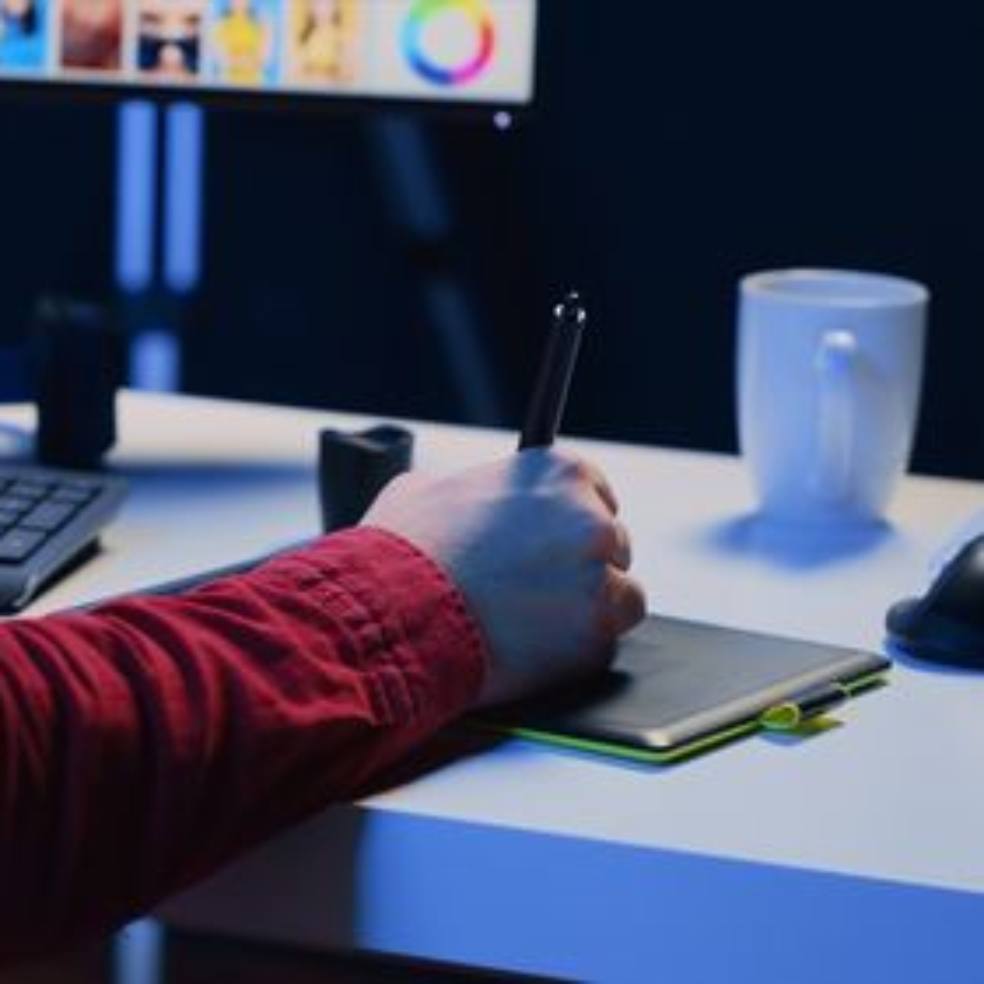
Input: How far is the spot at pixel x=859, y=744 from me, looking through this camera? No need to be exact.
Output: 147 cm
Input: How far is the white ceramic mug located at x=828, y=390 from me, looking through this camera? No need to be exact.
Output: 176 cm
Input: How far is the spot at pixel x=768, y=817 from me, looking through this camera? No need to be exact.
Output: 140 cm
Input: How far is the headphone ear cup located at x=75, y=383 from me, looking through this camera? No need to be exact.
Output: 186 cm
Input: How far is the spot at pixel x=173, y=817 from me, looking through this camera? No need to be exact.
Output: 136 cm
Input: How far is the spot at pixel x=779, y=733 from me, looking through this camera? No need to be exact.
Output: 148 cm
